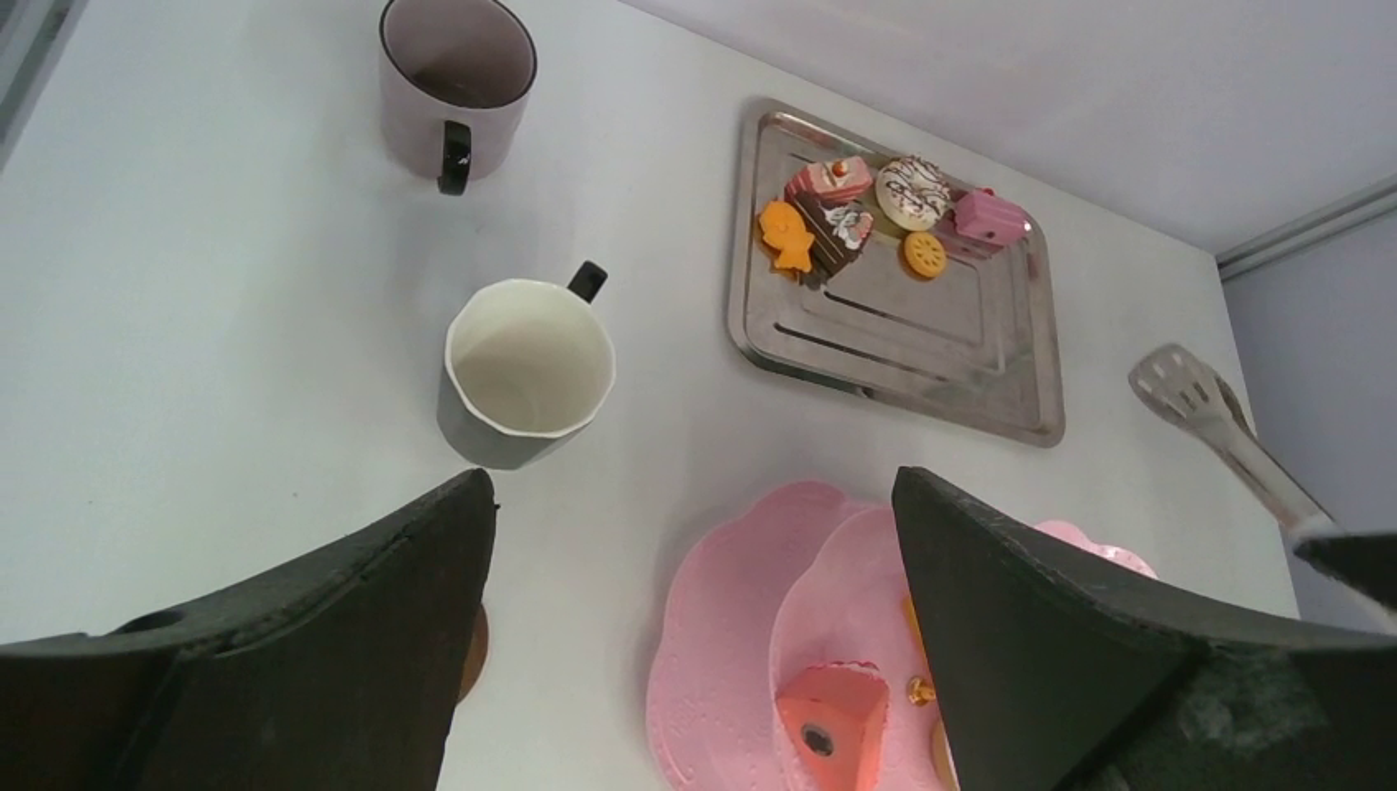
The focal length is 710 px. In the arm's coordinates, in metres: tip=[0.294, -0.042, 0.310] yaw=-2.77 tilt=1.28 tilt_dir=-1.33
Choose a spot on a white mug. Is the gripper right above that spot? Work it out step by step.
White mug: at (531, 355)
Going straight down, the gripper lands at: (483, 604)
Offset right in the image ≈ 0.005 m
Offset up in the image ≈ 0.137 m
Image right, in the arm's axes = (cos(yaw), sin(yaw)) = (cos(-2.77), sin(-2.77)) = (-0.932, -0.363)
Image up, in the arm's axes = (-sin(yaw), cos(yaw)) = (0.363, -0.932)
Move = offset right × image right + offset up × image up = 0.005 × (-0.932, -0.363) + 0.137 × (0.363, -0.932) = (0.045, -0.129) m
New position = tip + move = (0.294, -0.042) + (0.045, -0.129) = (0.339, -0.171) m
Distance to move = √(0.045² + (-0.129)²) = 0.137 m
Lined up (within 0.02 m)? 0.137 ≥ 0.02, so no
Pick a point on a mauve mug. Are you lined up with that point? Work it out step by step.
Mauve mug: at (458, 58)
Going straight down, the gripper lands at: (483, 604)
Offset right in the image ≈ -0.059 m
Offset up in the image ≈ 0.344 m
Image right, in the arm's axes = (cos(yaw), sin(yaw)) = (cos(-2.77), sin(-2.77)) = (-0.932, -0.363)
Image up, in the arm's axes = (-sin(yaw), cos(yaw)) = (0.363, -0.932)
Move = offset right × image right + offset up × image up = -0.059 × (-0.932, -0.363) + 0.344 × (0.363, -0.932) = (0.180, -0.299) m
New position = tip + move = (0.294, -0.042) + (0.180, -0.299) = (0.474, -0.341) m
Distance to move = √(0.180² + (-0.299)²) = 0.349 m
Lined up (within 0.02 m)? 0.349 ≥ 0.02, so no
